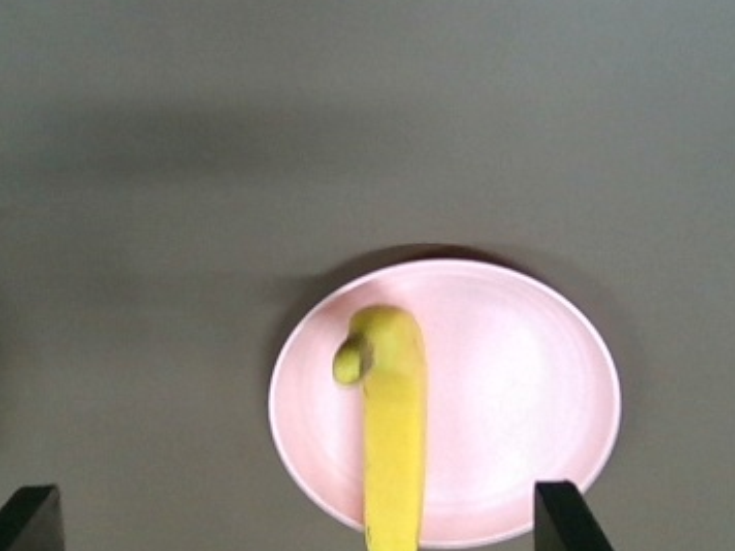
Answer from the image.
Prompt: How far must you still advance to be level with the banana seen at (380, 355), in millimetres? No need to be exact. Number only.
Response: 232

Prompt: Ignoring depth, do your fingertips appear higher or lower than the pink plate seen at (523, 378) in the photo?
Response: lower

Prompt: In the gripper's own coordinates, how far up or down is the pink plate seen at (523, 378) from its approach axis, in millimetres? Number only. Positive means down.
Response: 74

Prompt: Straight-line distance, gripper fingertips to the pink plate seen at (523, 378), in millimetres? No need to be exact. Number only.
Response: 318

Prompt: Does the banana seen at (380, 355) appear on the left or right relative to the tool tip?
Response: right

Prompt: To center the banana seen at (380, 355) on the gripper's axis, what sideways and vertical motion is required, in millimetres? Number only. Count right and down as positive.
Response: 28, 43

